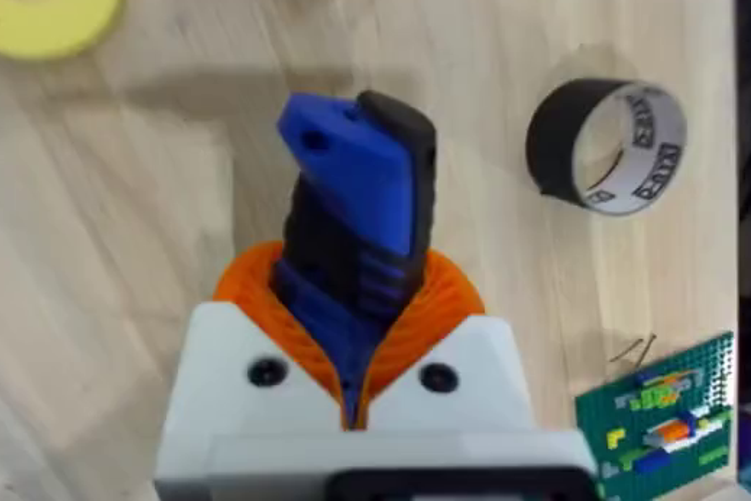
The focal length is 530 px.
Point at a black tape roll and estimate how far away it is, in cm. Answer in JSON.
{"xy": [633, 184], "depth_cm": 36.2}
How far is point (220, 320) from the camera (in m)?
0.149
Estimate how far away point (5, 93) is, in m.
0.275
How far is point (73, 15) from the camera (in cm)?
26.0
